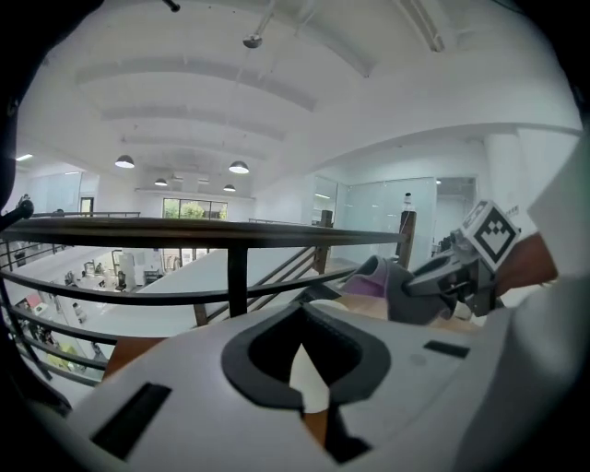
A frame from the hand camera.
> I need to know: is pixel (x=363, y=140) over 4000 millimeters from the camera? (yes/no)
No
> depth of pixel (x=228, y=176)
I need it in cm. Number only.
586.2
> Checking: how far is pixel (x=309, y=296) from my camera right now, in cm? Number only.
223.5
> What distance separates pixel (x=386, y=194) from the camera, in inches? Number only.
128.0
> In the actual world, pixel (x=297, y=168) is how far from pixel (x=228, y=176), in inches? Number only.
170.9
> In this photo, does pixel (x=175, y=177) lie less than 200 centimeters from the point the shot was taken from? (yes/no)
No
